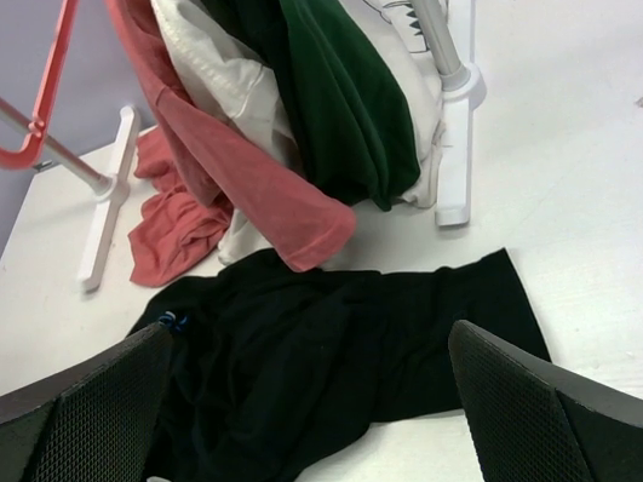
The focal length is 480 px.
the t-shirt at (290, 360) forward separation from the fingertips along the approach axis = 11.0 cm
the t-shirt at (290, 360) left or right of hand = left
